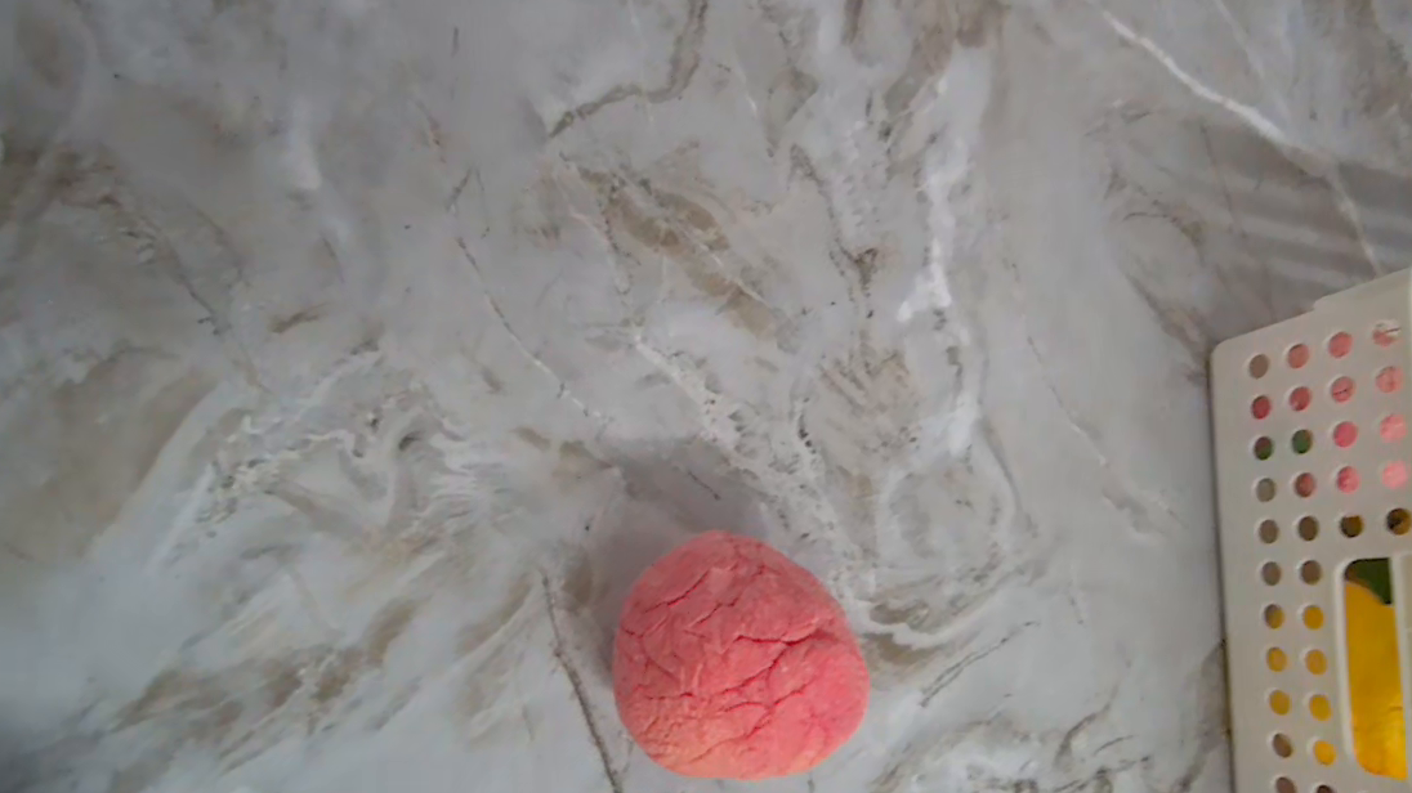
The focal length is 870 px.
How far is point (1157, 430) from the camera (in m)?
0.335
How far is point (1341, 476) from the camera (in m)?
0.296
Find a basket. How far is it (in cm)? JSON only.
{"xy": [1326, 637], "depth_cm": 29.5}
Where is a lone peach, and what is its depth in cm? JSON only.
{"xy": [740, 654], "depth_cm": 20.1}
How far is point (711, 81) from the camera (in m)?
0.270
